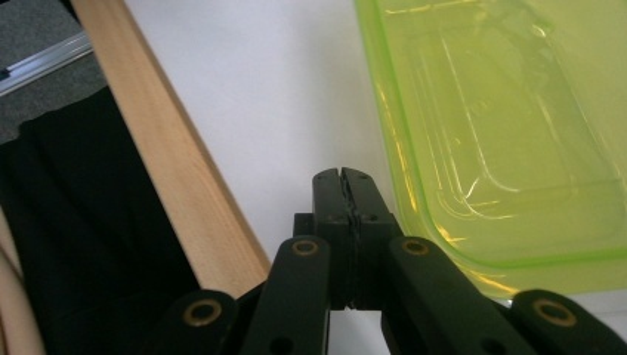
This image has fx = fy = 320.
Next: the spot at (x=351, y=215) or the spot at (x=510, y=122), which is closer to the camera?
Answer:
The spot at (x=351, y=215).
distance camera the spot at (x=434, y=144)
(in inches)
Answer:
Approx. 5.8in.
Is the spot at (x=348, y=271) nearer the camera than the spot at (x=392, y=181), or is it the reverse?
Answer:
The spot at (x=348, y=271).
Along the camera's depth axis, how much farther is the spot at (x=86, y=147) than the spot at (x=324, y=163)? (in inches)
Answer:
Approx. 5.2in.
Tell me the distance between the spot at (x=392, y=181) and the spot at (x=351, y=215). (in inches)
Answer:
Approx. 2.4in.
